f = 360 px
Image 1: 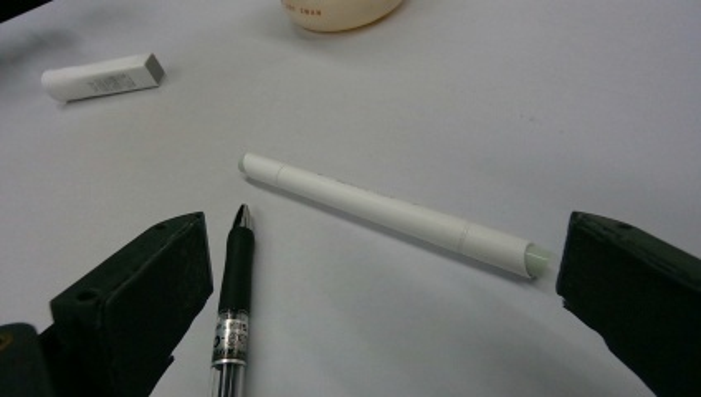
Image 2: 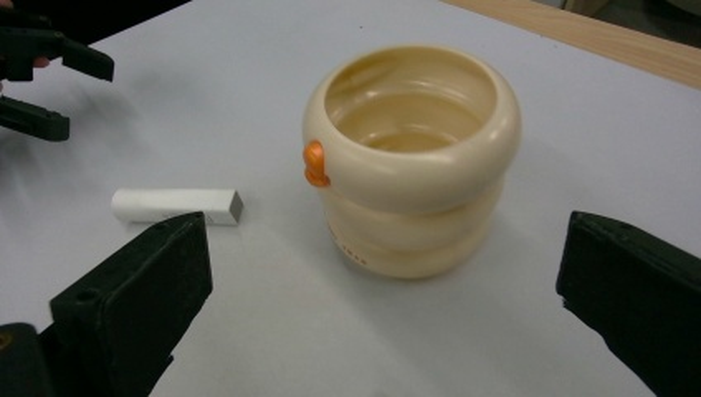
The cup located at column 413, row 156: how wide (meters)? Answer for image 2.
0.087 metres wide.
